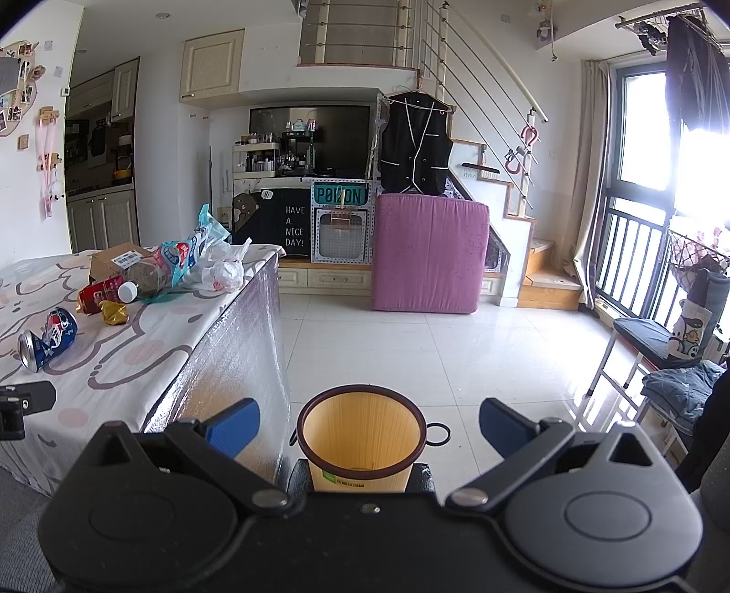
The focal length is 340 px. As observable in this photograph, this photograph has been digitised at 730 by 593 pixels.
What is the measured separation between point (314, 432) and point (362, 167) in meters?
2.263

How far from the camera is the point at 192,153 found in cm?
213.0

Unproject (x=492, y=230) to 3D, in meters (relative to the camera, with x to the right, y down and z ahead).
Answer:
(0.846, -0.611, 2.254)

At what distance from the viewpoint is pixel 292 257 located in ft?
7.854

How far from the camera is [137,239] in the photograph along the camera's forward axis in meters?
2.205

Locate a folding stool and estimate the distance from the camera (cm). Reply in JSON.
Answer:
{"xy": [648, 342], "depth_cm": 115.8}

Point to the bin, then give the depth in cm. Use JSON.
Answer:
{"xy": [363, 434], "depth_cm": 77.3}

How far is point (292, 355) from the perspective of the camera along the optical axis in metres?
1.752

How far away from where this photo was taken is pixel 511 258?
2343mm

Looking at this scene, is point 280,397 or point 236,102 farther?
point 236,102

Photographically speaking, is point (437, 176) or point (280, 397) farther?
point (437, 176)

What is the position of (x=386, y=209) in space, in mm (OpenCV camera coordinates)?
(85, -657, 2013)

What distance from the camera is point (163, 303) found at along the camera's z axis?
0.492 metres

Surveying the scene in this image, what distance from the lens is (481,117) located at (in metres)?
1.915

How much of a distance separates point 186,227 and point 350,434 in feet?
7.419

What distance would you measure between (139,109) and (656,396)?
3417mm

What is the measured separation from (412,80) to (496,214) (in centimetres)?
108.9

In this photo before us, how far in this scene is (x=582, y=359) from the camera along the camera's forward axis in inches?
72.74

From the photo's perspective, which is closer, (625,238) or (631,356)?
(631,356)
